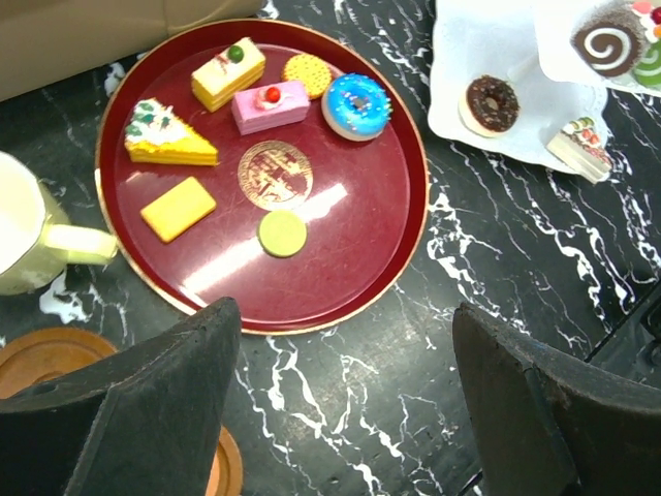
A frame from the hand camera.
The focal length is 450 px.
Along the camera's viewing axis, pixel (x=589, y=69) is 15.3 inches out.
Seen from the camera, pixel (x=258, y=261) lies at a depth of 16.2 inches.
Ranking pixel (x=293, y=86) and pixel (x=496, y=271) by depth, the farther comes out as pixel (x=496, y=271).
